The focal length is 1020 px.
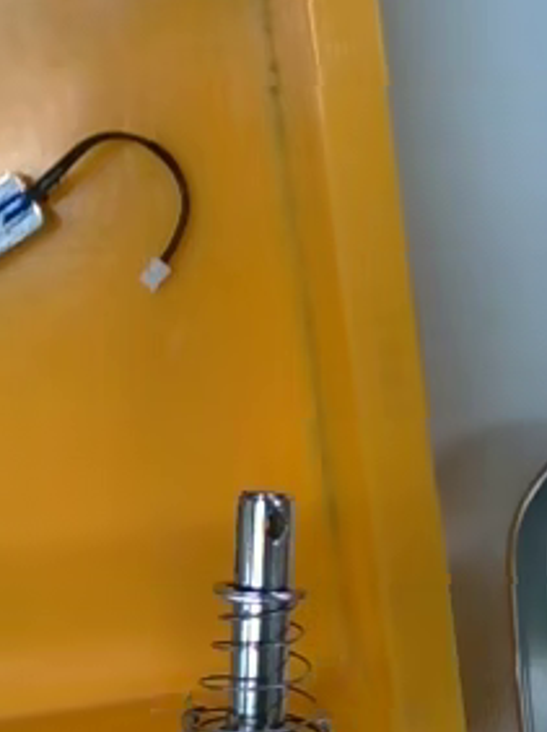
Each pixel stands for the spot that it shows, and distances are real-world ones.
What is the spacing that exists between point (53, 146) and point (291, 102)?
6.7cm

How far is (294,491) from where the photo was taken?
0.300 metres

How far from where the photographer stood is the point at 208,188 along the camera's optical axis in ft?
0.932

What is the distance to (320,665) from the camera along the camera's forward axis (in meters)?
0.308

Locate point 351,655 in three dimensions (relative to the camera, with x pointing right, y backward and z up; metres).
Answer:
(0.023, -0.302, -0.086)

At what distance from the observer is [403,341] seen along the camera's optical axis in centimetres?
22.7

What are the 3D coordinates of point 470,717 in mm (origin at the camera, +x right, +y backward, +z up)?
(61, -316, -110)

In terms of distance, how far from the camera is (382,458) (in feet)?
0.758

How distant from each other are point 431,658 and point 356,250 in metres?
0.097

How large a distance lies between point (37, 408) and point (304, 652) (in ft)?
0.357

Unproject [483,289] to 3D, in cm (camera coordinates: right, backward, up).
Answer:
(6.0, -29.3, 2.2)

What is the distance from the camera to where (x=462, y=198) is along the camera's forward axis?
0.289 meters

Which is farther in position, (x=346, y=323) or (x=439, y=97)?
(x=439, y=97)

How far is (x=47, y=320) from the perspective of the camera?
0.948 ft

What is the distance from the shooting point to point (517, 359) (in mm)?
297

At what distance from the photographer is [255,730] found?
0.096m

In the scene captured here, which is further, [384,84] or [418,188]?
[418,188]

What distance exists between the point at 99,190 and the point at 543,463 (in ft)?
0.494

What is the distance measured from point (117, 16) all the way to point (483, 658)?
0.706 ft

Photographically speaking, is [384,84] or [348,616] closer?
[384,84]

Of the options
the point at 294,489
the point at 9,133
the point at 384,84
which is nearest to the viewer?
the point at 384,84

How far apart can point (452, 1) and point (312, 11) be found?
8.0 centimetres

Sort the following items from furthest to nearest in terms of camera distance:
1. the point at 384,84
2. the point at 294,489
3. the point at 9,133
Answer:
1. the point at 294,489
2. the point at 9,133
3. the point at 384,84
